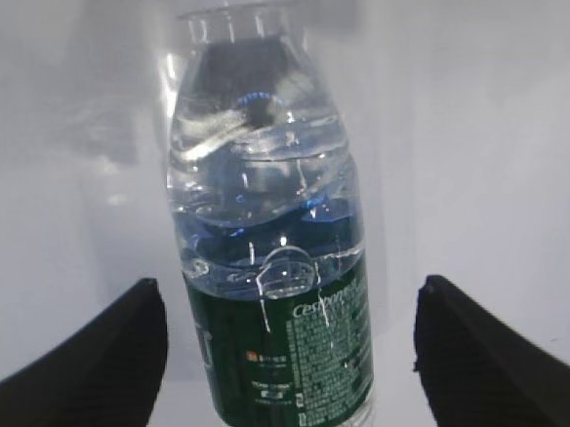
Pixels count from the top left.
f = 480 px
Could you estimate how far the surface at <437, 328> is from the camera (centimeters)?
That's 10.4 cm.

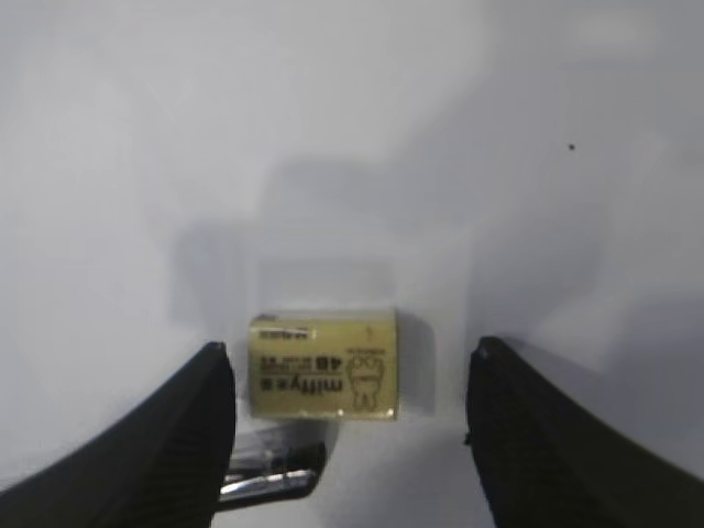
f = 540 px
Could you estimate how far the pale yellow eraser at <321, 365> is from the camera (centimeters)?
That's 11.4 cm.

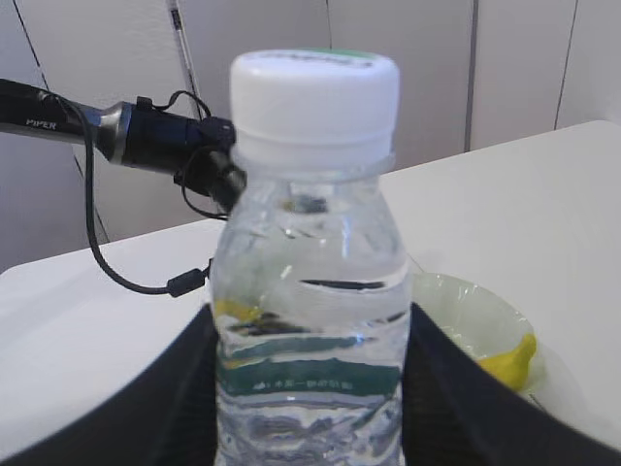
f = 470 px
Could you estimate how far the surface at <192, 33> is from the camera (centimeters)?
That's 118.5 cm.

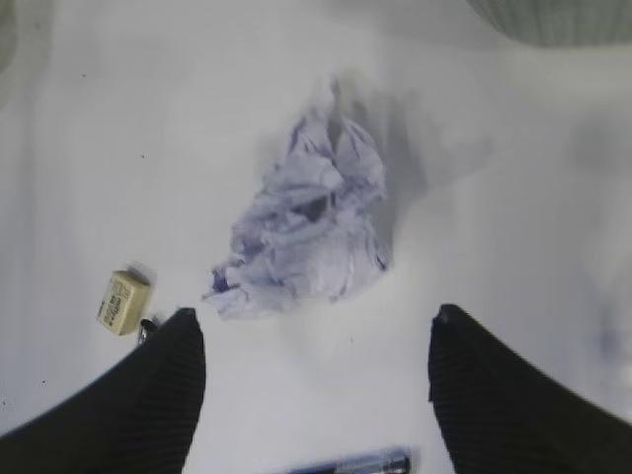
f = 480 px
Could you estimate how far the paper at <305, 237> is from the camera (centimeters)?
That's 20.4 cm.

